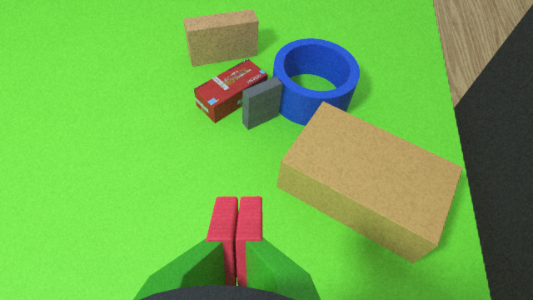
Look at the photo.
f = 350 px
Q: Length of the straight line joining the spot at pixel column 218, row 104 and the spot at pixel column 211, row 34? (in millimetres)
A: roughly 98 mm
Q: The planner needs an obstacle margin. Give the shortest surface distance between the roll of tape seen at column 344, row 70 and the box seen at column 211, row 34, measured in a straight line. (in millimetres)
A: roughly 46 mm
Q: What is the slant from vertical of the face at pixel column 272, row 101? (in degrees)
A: roughly 0°
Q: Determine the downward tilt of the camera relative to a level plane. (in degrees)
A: roughly 55°
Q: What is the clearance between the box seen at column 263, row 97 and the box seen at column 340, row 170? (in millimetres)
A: roughly 45 mm
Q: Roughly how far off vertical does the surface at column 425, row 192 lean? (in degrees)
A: roughly 90°
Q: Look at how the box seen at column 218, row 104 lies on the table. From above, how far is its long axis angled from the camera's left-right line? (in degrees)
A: roughly 43°
